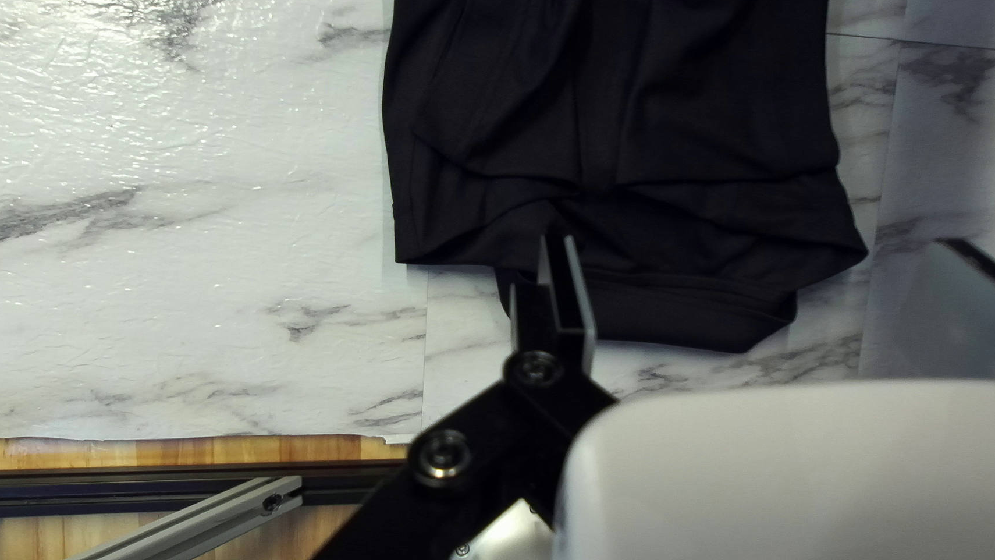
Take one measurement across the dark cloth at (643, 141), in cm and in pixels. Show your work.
Actual size ≈ 27.8 cm
Endpoints: (386, 141), (836, 141)
Size in pixels = 836 − 386 = 450 px
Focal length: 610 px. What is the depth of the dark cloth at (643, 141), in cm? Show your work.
Distance from the camera = focal length × actual size / size in pixels = 610 × 27.8 / 450 = 37.7 cm
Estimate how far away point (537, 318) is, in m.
0.125
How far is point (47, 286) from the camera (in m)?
0.352
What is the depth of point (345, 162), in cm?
36.7
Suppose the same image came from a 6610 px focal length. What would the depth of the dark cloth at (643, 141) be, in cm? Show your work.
Distance from the camera = focal length × actual size / size in pixels = 6610 × 27.8 / 450 = 408.4 cm
